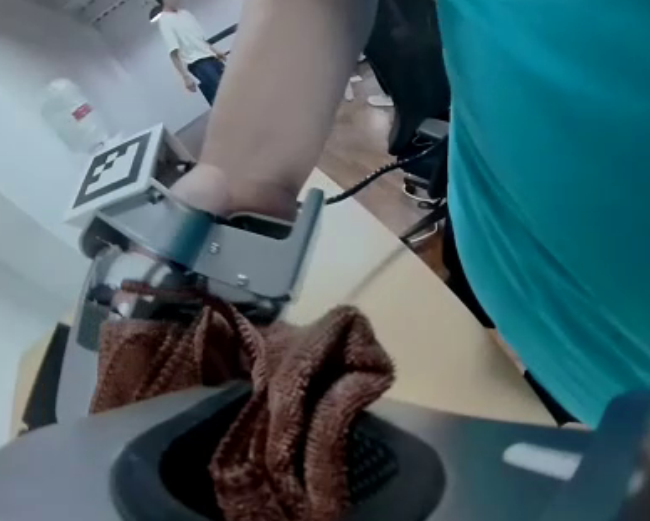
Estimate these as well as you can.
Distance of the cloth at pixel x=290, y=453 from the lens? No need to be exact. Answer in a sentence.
That's 7 centimetres.
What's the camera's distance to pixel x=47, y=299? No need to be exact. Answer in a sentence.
The camera is 56 centimetres from pixel x=47, y=299.
